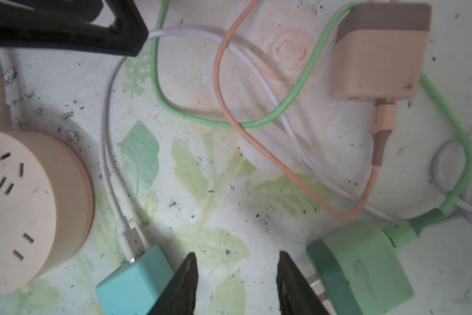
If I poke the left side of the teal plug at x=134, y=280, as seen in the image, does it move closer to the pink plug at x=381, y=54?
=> yes
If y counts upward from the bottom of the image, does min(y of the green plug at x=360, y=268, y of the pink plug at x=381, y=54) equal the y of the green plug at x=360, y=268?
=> yes
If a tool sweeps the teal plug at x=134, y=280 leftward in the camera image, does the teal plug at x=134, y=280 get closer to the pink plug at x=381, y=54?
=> no
